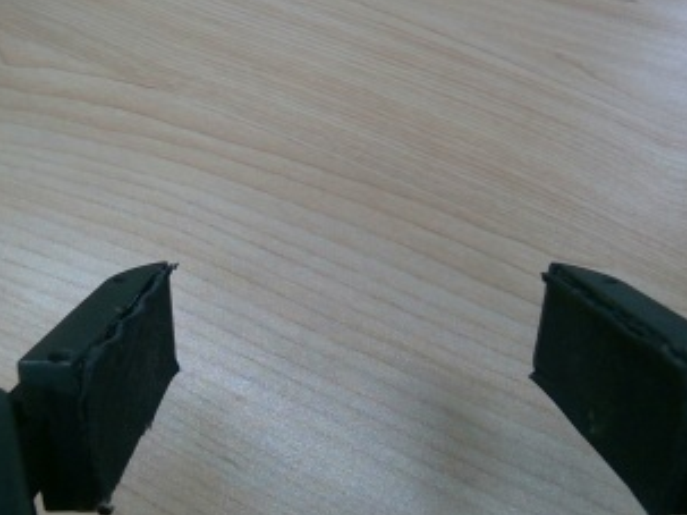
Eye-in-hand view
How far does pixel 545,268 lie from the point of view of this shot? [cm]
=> about 15.0 cm
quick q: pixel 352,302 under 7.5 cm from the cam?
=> no
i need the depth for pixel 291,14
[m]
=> about 0.206 m
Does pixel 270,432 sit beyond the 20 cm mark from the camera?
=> no
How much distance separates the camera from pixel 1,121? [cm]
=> about 16.3 cm
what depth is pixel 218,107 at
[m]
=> about 0.175 m
